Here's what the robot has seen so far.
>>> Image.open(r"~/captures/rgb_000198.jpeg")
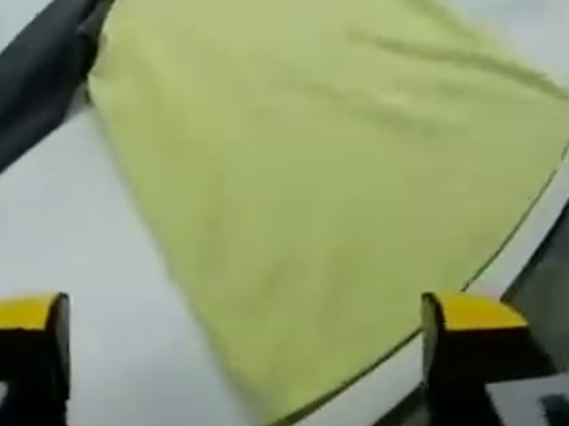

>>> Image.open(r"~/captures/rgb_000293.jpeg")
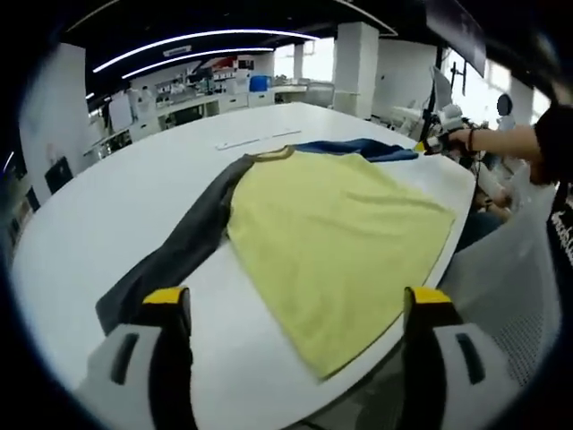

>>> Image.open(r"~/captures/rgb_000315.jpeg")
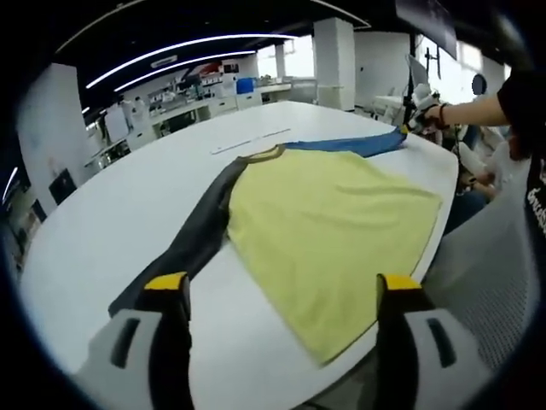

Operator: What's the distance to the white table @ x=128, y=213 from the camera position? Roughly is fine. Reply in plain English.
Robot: The scene depth at the white table @ x=128, y=213 is 0.33 meters.
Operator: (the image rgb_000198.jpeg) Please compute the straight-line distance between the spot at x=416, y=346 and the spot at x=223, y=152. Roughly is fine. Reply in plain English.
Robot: The distance of the spot at x=416, y=346 from the spot at x=223, y=152 is about 0.15 meters.
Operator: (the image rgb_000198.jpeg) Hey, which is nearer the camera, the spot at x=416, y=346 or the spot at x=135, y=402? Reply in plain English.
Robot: Comparing how far the spot at x=416, y=346 and the spot at x=135, y=402 are from the camera, the nearer is the spot at x=135, y=402.
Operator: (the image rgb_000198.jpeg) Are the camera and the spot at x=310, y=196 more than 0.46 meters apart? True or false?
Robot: false
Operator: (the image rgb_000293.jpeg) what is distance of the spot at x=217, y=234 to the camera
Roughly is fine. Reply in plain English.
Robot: In camera coordinates, the spot at x=217, y=234 has a depth of 0.26 meters.
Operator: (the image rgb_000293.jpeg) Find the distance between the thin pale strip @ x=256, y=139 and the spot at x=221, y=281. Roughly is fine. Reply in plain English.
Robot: The thin pale strip @ x=256, y=139 and the spot at x=221, y=281 sit about 0.48 meters from each other.
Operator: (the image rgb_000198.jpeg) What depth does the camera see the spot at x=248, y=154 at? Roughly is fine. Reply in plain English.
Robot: Looking through the camera, the spot at x=248, y=154 is about 0.23 meters away.
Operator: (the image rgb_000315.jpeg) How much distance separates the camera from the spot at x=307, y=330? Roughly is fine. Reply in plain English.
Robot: Seen from the camera, the spot at x=307, y=330 lies at a depth of 0.15 meters.
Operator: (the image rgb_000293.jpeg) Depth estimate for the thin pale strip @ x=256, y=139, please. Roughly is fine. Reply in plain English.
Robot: The image puts the thin pale strip @ x=256, y=139 at a depth of 0.56 meters.
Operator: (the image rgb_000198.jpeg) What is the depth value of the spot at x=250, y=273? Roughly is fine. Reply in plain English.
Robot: The z-distance from the camera to the spot at x=250, y=273 is 0.19 meters.
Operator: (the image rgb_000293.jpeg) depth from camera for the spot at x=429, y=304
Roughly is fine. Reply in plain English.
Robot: Along the camera's viewing axis, the spot at x=429, y=304 is 0.07 meters out.
